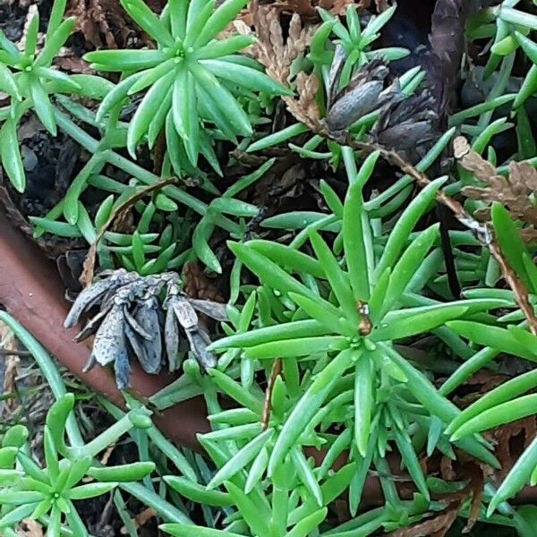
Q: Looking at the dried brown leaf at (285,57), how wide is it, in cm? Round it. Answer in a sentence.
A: The span of the dried brown leaf at (285,57) from edge to edge is 1 centimetre.
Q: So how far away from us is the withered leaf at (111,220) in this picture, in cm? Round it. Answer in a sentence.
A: The picture puts the withered leaf at (111,220) at a depth of 20 centimetres.
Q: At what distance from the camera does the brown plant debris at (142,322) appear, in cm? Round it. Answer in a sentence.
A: From where the picture was taken, the brown plant debris at (142,322) is about 19 centimetres away.
